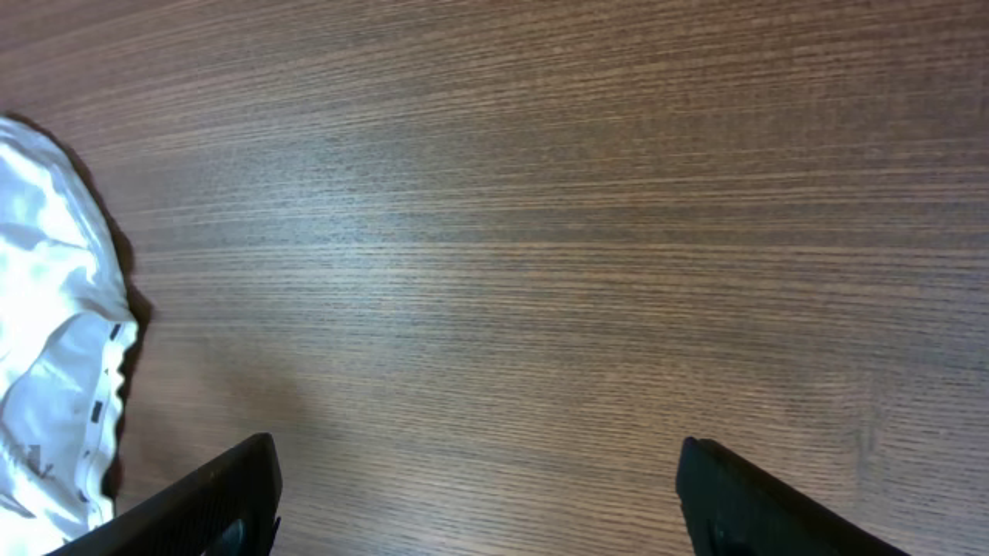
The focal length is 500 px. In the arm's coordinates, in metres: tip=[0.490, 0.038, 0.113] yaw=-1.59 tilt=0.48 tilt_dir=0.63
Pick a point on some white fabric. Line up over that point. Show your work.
White fabric: at (64, 301)
Spot straight below the gripper: (578, 344)
Gap right in the picture ≈ -0.310 m
Gap up in the picture ≈ 0.007 m
Picture right, in the arm's axes = (cos(yaw), sin(yaw)) = (cos(-1.59), sin(-1.59)) = (-0.019, -1.000)
Picture up, in the arm's axes = (-sin(yaw), cos(yaw)) = (1.000, -0.019)
Move = gap right × picture right + gap up × picture up = -0.310 × (-0.019, -1.000) + 0.007 × (1.000, -0.019) = (0.013, 0.310) m
Goal = tip + move = (0.490, 0.038) + (0.013, 0.310) = (0.503, 0.348) m
Distance to move = √(0.013² + 0.310²) = 0.310 m
Lined up before moving (within 0.02 m)? 0.310 ≥ 0.02, so no
